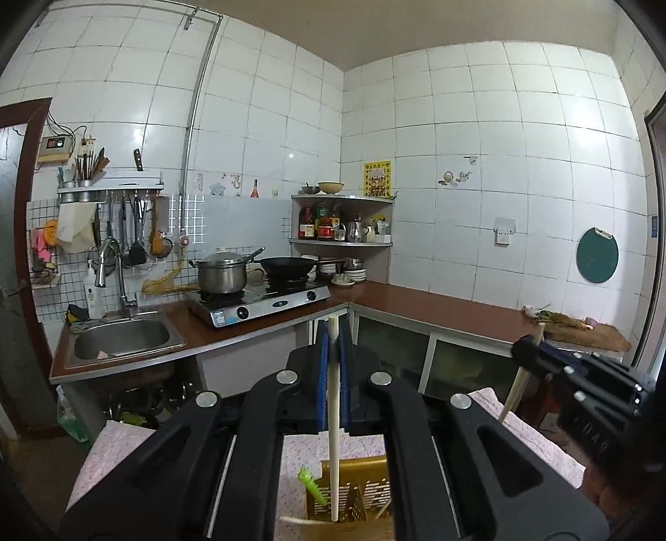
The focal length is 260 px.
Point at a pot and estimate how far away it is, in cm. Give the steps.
Location: (220, 273)
Endpoints: (226, 251), (231, 293)
Apparent span = √((231 − 226)² + (293 − 251)²) = 42 px
Actual span ≈ 19.0 cm
Depth = focal length × actual span ÷ apparent span = 260 × 19.0 ÷ 42 = 117.6 cm
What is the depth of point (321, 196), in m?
1.736
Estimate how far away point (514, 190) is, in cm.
129.6
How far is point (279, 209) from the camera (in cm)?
177.1
